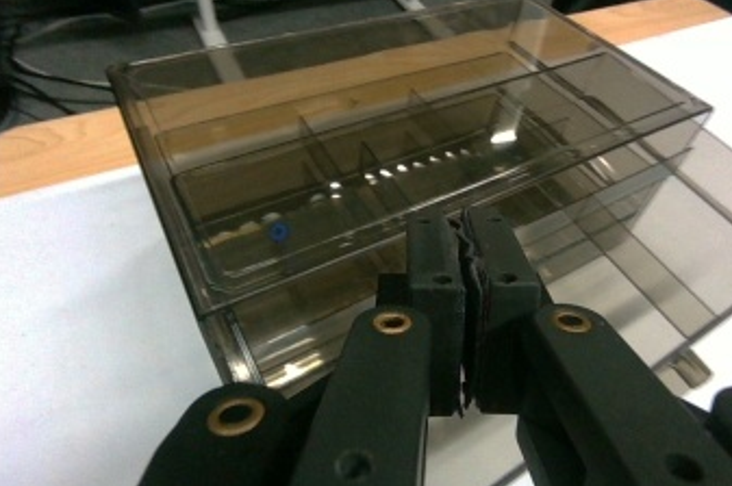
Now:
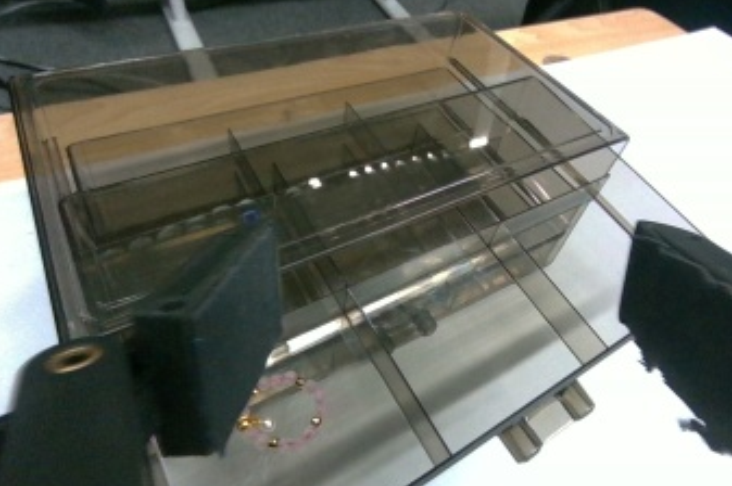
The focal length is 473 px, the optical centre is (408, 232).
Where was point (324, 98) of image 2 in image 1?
[390, 85]
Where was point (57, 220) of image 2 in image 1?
[172, 198]
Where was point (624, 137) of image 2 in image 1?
[707, 108]
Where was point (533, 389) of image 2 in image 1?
hidden
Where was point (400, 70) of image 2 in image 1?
[463, 55]
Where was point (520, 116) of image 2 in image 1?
[588, 94]
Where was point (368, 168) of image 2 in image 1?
[430, 156]
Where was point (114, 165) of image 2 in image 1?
[194, 155]
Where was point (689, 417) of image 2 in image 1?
out of view
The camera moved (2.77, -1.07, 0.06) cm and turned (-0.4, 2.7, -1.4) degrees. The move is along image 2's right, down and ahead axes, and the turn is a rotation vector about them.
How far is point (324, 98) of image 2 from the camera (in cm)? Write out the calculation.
Match in image 1: (390, 85)
Lens distortion: small
Without the rotation = (390, 85) rotated by (0.4, -2.7, 1.4) degrees = (371, 80)
Parallax in x = 371 - 324 = 47 px
Pixels from centre = 371 - 408 = -37 px
Depth = (focal length * move right - pixels from centre * move ahead) / parallax = (473 * 2.77 - (-37) * 0.06) / 47 = (1310.21 - (-2.22)) / 47 = 1312.43 / 47 = 27.9 cm
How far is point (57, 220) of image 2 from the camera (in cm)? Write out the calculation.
Match in image 1: (172, 198)
Lens distortion: small
Without the rotation = (172, 198) rotated by (0.4, -2.7, 1.4) degrees = (144, 188)
Parallax in x = 144 - 57 = 87 px
Pixels from centre = 144 - 408 = -264 px
Depth = (focal length * move right - pixels from centre * move ahead) / parallax = (473 * 2.77 - (-264) * 0.06) / 87 = (1310.21 - (-15.84)) / 87 = 1326.05 / 87 = 15.2 cm
